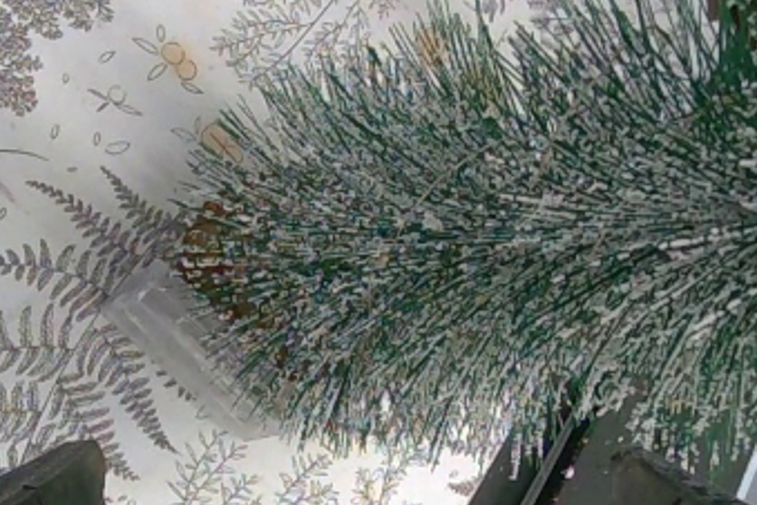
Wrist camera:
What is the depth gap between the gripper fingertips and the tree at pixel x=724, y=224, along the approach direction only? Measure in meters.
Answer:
It's 0.043 meters.
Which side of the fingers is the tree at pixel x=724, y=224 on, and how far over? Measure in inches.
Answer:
Estimate: 2.7 inches right.
